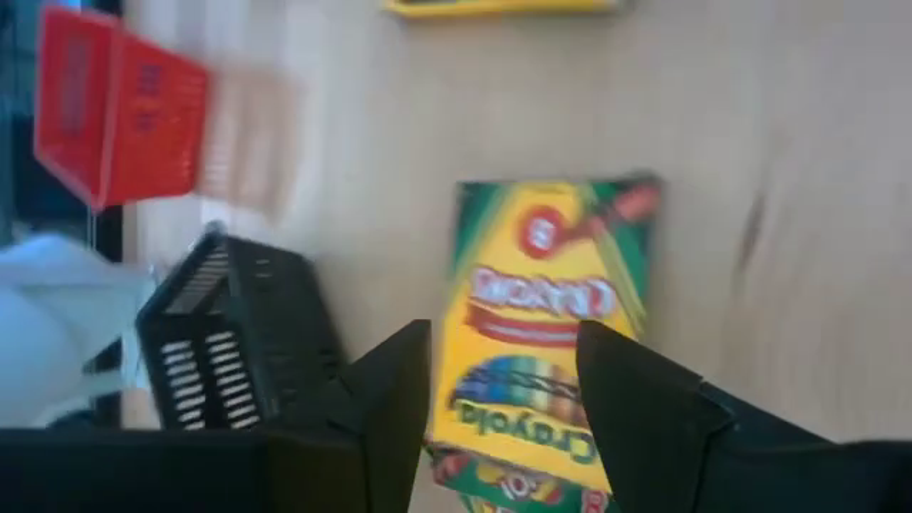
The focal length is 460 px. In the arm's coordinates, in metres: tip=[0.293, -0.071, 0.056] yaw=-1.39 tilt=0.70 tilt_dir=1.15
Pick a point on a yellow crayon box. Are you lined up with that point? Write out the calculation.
Yellow crayon box: at (549, 270)
Where the gripper would land if lowered vertically: (591, 318)
Error right in the image: about -0.008 m
Error up in the image: about 0.017 m
Image right, in the arm's axes = (cos(yaw), sin(yaw)) = (cos(-1.39), sin(-1.39)) = (0.180, -0.984)
Image up, in the arm's axes = (-sin(yaw), cos(yaw)) = (0.984, 0.180)
Move = error right * image right + error up * image up = -0.008 * (0.180, -0.984) + 0.017 * (0.984, 0.180) = (0.015, 0.011) m
New position = tip + move = (0.293, -0.071) + (0.015, 0.011) = (0.308, -0.060) m
Length of the move = sqrt(0.015^2 + 0.011^2) = 0.019 m
Lined up (within 0.02 m)? 0.019 < 0.02, so yes
